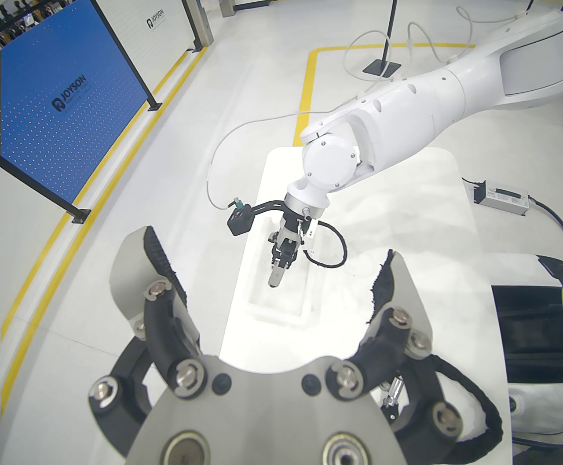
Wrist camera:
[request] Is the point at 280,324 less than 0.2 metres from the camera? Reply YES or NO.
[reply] NO
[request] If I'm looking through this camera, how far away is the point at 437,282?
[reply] Maybe 0.47 metres.
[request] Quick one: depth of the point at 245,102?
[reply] Somewhere near 2.08 metres.
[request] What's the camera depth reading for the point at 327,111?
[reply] Estimated at 1.80 metres.
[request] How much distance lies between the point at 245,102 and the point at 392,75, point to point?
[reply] About 1.44 metres.
